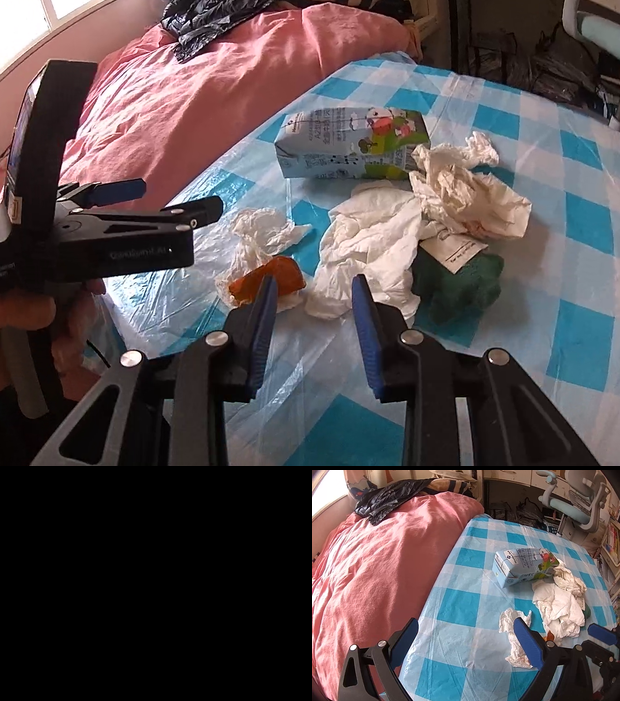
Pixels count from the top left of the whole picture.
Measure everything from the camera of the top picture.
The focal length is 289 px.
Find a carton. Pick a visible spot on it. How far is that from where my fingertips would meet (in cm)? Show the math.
Where the fingertips would meet: at (316, 294), depth ≈ 12.9 cm
Carton: at (352, 143), depth ≈ 22.0 cm
Forward = object depth − fingertip depth = 22.0 − 12.9 = 9.1 cm
Right of the fingertips ≈ 2.9 cm
Down from the fingertips ≈ -9.2 cm
Straight-line distance = √(forward² + right² + down²) = √(9.1² + 2.9² + (-9.2)²) = 13.3 cm
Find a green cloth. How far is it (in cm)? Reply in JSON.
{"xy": [459, 284], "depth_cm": 14.0}
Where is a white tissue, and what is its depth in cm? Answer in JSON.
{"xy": [361, 256], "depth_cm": 17.2}
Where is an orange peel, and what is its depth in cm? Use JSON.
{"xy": [288, 275], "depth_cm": 16.8}
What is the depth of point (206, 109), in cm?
34.2
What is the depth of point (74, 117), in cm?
9.2
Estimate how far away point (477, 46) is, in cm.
98.7
